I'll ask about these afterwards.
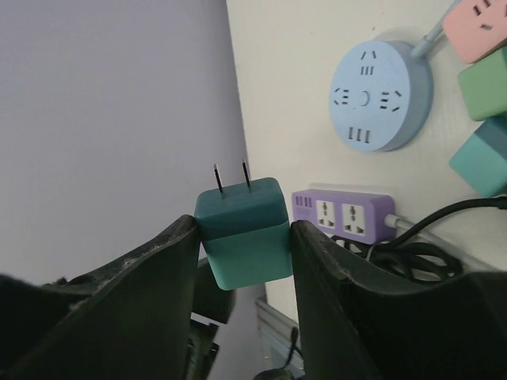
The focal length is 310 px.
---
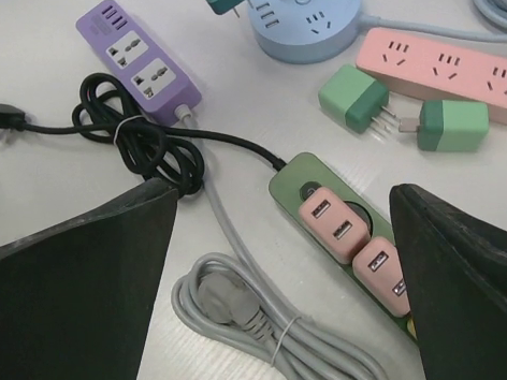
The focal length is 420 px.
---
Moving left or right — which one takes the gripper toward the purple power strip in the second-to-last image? right
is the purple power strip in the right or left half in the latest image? left
